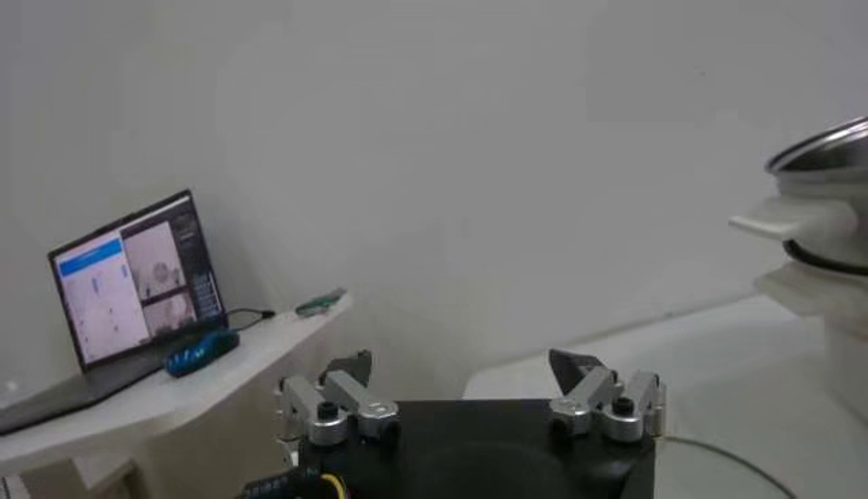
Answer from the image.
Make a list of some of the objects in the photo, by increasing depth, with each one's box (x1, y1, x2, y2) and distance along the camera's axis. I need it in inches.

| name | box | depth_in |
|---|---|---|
| white electric pot | [730, 118, 868, 418] | 11.6 |
| blue computer mouse | [164, 330, 240, 377] | 20.4 |
| black laptop | [0, 190, 226, 435] | 31.6 |

